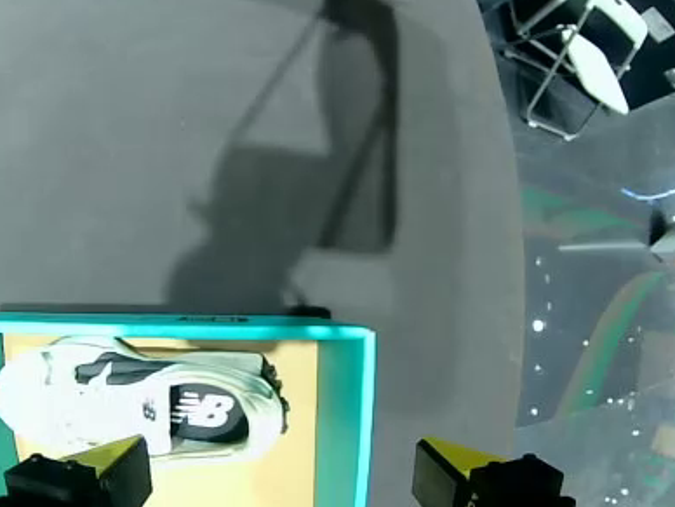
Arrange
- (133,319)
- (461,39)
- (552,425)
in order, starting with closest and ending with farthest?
(133,319) → (461,39) → (552,425)

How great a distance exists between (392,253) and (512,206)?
20.3 centimetres

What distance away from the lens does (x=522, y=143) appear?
151.5 centimetres

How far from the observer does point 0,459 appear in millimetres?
218

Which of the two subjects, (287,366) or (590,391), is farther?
(590,391)

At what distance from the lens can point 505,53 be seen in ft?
5.118

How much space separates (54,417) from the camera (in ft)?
0.709

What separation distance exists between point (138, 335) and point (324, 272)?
0.700 feet

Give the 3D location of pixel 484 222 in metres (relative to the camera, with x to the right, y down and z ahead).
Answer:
(0.189, -0.045, 0.448)

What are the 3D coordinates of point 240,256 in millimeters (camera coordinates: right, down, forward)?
(-96, 2, 361)

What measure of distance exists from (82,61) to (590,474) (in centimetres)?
265.6

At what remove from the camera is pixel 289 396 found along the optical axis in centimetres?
35.3

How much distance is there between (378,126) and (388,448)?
375mm

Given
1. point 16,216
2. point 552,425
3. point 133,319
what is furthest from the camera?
point 552,425

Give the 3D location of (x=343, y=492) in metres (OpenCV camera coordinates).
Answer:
(0.009, 0.193, 0.256)

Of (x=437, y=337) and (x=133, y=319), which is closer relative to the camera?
(x=133, y=319)

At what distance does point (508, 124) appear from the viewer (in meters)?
0.486

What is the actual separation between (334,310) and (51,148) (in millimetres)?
375

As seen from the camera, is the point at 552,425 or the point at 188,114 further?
the point at 552,425

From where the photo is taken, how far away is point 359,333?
23.9cm

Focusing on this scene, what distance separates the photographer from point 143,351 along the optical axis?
316 millimetres

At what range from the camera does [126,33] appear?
353 millimetres

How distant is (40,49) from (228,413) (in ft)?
1.723
